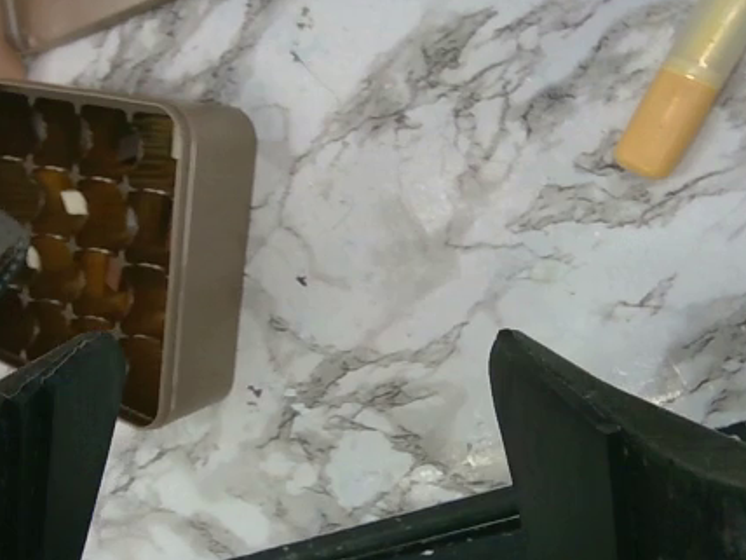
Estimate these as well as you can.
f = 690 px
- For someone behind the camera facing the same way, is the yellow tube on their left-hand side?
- no
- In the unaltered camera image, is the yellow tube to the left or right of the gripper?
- right
